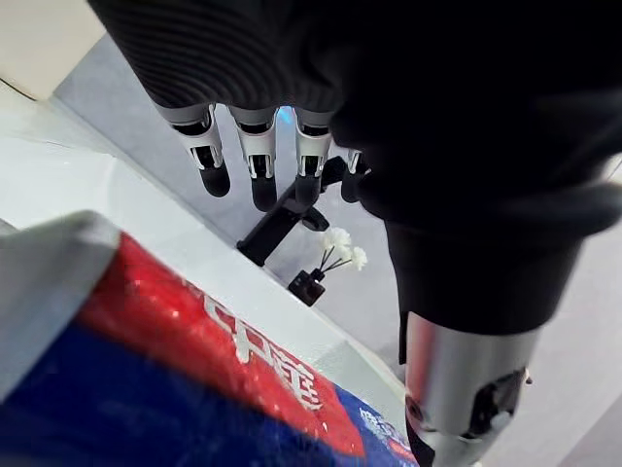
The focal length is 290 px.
**Find the depth of pixel (183, 20).**
5.0 centimeters, roughly.

**How far from the camera would you say pixel (12, 217) is?**
The camera is 16.7 centimeters from pixel (12, 217).

**Under 30 centimeters from the camera, pixel (272, 115)?**
yes

**Could you check if pixel (305, 439) is closer to the camera than 10 centimeters?**
yes

